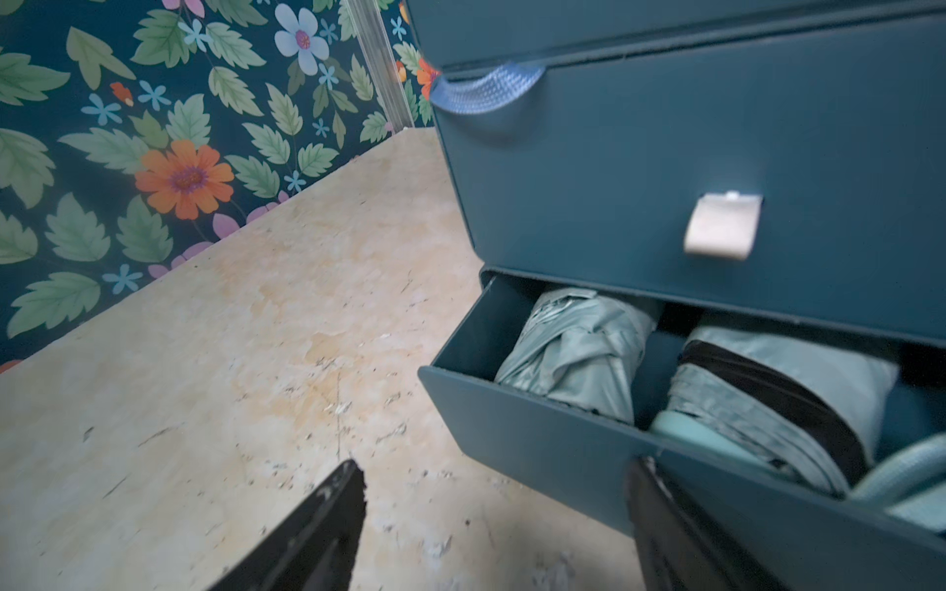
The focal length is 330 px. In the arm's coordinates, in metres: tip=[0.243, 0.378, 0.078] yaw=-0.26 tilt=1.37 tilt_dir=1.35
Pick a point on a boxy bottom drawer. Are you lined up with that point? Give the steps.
Boxy bottom drawer: pixel (537, 424)
Spot straight below the gripper: (521, 558)
Error right in the picture ~ 0.015 m
Error up in the picture ~ 0.021 m
Picture right, in the arm's axes = (cos(yaw), sin(yaw)) = (cos(-0.26), sin(-0.26)) = (0.966, -0.257)
Picture up, in the arm's axes = (-sin(yaw), cos(yaw)) = (0.257, 0.966)
Move = error right * picture right + error up * picture up = 0.015 * (0.966, -0.257) + 0.021 * (0.257, 0.966) = (0.020, 0.016) m
Target = tip + move = (0.243, 0.378) + (0.020, 0.016) = (0.263, 0.394) m
Distance to move = sqrt(0.020**2 + 0.016**2) = 0.026 m
Lined up (within 0.02 m)? 0.026 >= 0.02, so no
